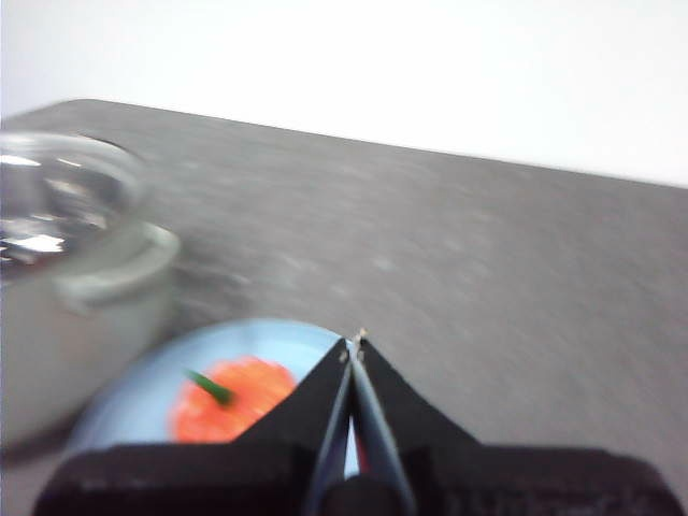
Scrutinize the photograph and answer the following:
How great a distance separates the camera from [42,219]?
0.418 m

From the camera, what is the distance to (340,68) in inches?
30.12

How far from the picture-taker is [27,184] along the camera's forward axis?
0.409 metres

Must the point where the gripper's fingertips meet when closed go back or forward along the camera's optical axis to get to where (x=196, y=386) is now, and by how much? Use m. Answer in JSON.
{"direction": "forward", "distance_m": 0.159}

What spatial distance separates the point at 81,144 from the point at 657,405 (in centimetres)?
49.0

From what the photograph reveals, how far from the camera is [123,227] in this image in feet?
1.000

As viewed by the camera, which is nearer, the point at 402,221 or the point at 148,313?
the point at 148,313

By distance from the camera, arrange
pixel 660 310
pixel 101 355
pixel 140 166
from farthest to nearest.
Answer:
pixel 660 310 > pixel 140 166 > pixel 101 355

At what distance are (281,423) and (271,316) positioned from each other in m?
0.356

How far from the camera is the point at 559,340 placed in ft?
1.353

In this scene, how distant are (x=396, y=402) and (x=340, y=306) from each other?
1.164 feet

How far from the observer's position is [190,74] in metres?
0.869

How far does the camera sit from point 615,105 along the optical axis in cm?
65.3

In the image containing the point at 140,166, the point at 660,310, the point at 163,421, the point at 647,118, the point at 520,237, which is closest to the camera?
the point at 163,421

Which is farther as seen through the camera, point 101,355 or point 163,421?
point 163,421

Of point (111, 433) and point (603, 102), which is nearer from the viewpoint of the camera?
point (111, 433)

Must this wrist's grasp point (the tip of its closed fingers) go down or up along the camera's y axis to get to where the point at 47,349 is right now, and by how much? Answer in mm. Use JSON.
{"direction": "down", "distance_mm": 28}

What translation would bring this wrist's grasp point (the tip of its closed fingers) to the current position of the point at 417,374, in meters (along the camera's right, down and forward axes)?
(0.051, 0.066, 0.245)

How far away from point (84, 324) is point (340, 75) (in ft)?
1.967

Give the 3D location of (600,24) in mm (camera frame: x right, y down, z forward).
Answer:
(310, -291, 609)

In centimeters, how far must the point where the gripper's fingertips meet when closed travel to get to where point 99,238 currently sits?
21.9

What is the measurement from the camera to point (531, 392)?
365 mm

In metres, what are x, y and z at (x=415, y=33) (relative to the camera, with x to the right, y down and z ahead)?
(0.090, -0.320, 0.698)

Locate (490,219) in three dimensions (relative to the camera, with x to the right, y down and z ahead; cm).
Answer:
(16.6, -4.4, 58.5)

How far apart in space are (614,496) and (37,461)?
0.363 m

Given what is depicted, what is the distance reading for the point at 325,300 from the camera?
0.452 m

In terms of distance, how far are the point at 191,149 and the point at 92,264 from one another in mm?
504
